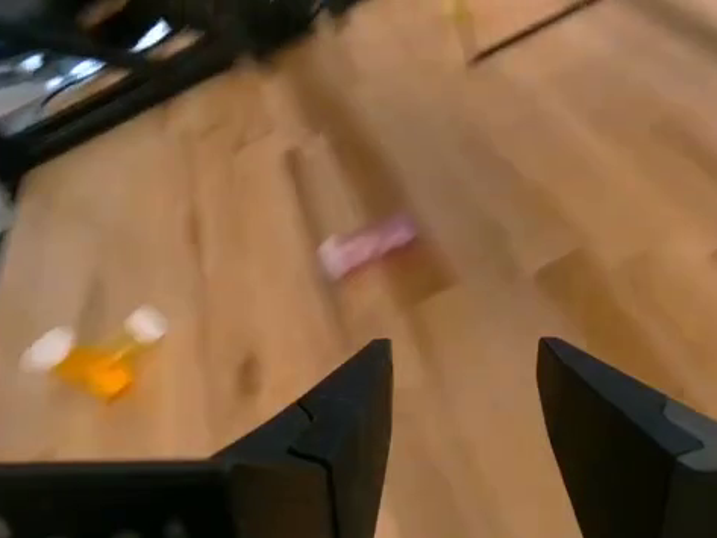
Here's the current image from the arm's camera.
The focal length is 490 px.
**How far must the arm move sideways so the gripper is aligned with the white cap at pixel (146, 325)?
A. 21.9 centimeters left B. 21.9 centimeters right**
A

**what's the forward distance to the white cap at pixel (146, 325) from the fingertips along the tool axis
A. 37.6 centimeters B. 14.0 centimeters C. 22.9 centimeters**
C

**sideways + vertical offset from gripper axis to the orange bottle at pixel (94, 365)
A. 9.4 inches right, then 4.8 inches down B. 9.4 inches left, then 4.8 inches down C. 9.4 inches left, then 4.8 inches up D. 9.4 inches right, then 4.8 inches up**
B

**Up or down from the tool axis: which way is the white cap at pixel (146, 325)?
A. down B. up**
A

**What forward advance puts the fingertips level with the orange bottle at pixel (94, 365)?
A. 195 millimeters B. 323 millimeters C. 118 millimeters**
A

